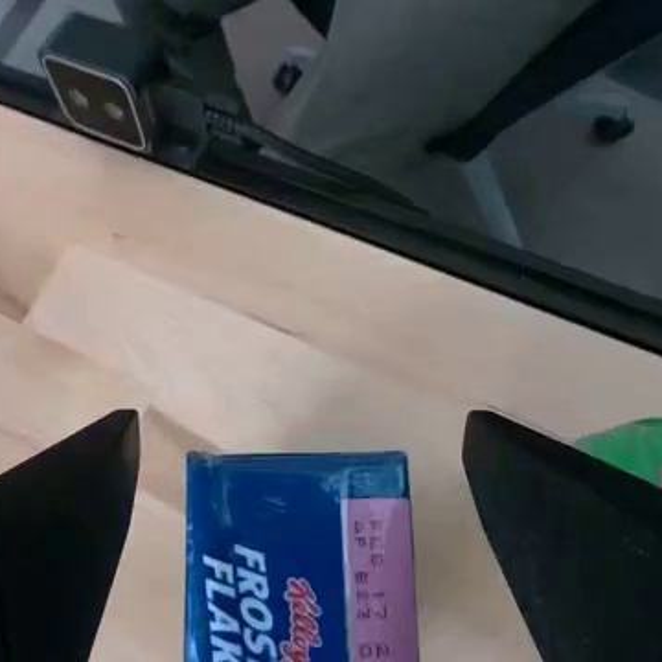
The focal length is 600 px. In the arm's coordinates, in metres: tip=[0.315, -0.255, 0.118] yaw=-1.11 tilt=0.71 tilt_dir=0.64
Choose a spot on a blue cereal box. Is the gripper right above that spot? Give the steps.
Blue cereal box: pixel (298, 517)
Spot straight below the gripper: (314, 447)
Gap right in the image ≈ -0.003 m
Gap up in the image ≈ -0.013 m
Image right, in the arm's axes = (cos(yaw), sin(yaw)) = (cos(-1.11), sin(-1.11)) = (0.445, -0.896)
Image up, in the arm's axes = (-sin(yaw), cos(yaw)) = (0.896, 0.445)
Move = gap right * image right + gap up * image up = -0.003 * (0.445, -0.896) + (-0.013) * (0.896, 0.445) = (-0.013, -0.003) m
Goal = tip + move = (0.315, -0.255) + (-0.013, -0.003) = (0.302, -0.258) m
Distance to move = sqrt((-0.013)^2 + (-0.003)^2) = 0.013 m
Lined up (within 0.02 m)? 0.013 < 0.02, so yes
